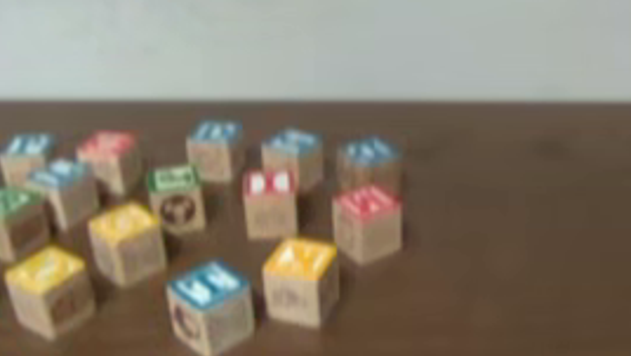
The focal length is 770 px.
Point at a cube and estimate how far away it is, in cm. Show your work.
Location: (210, 298)
Endpoints: (193, 272), (231, 348)
Size in the image = sqrt((231 - 193)^2 + (348 - 272)^2) = 85 px
Actual size ≈ 4.1 cm
Depth = focal length * actual size / size in the image = 770 * 4.1 / 85 = 37.1 cm
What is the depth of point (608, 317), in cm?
38.6
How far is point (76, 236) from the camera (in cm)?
46.1
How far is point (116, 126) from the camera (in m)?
0.602
